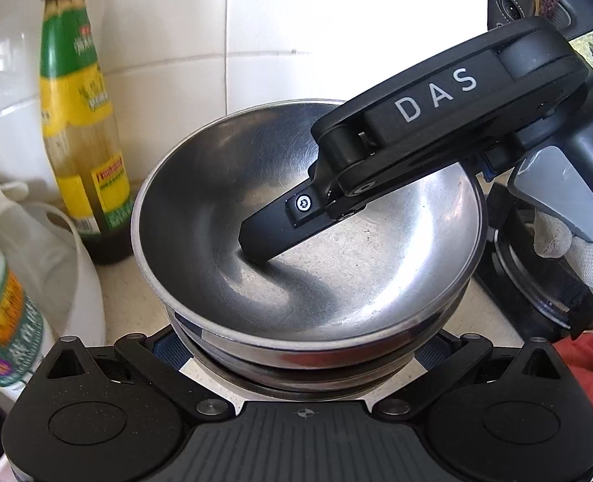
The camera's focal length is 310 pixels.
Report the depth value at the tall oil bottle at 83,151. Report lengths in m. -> Relative to the camera, the tall oil bottle at 83,151 sits at a depth of 0.206 m.
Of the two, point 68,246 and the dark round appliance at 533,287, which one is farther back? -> Measured from the camera, the farther of point 68,246 and the dark round appliance at 533,287 is the dark round appliance at 533,287.
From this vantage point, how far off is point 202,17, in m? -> Looking through the camera, point 202,17 is about 0.238 m away.
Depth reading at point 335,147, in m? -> From the lens, point 335,147 is about 0.080 m away.
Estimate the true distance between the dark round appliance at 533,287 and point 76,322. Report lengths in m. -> The direct distance between the dark round appliance at 533,287 and point 76,322 works out to 0.394 m.
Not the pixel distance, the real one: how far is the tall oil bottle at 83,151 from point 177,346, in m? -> Measured in 3D, the distance from the tall oil bottle at 83,151 to point 177,346 is 0.206 m.
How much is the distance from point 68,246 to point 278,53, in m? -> Point 68,246 and point 278,53 are 0.282 m apart.
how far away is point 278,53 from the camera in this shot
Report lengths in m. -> In camera coordinates, point 278,53 has a depth of 0.292 m.
